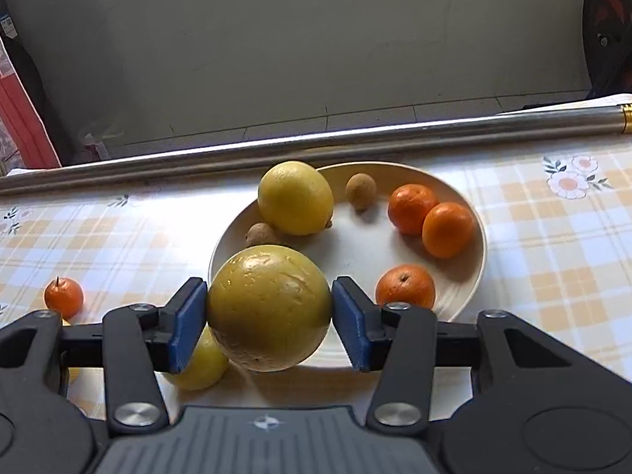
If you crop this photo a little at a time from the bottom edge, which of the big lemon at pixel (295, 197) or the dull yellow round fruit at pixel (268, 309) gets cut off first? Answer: the dull yellow round fruit
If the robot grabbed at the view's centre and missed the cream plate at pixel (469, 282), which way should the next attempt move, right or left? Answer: right
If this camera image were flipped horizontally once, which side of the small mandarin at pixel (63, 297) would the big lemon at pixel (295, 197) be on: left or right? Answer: left
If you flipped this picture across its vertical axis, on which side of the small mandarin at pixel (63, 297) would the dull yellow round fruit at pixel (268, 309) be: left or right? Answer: left
